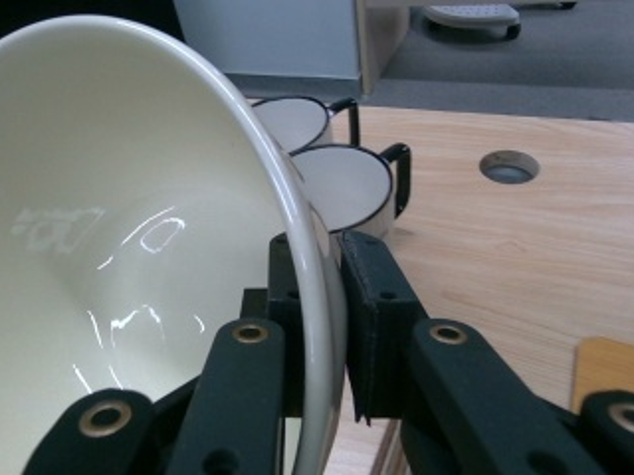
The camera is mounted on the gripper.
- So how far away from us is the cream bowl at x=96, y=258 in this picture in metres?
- 0.16m
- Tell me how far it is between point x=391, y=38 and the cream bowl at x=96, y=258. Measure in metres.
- 1.83m
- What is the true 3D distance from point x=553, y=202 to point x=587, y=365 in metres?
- 0.15m
